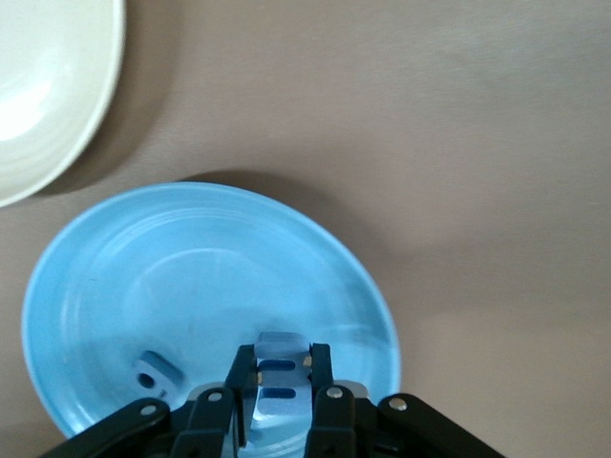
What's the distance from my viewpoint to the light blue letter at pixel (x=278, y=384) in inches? 5.9
